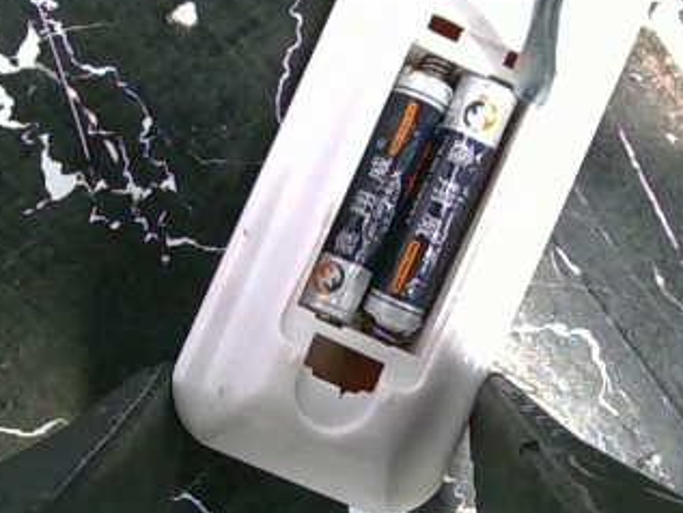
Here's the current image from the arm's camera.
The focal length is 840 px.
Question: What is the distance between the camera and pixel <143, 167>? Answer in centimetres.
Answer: That's 15.1 cm.

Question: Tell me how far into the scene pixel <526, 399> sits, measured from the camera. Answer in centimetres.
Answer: That's 12.9 cm.

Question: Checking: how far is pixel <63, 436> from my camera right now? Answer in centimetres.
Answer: That's 10.6 cm.

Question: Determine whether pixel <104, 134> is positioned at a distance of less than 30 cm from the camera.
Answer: Yes

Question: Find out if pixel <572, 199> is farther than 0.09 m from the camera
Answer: Yes

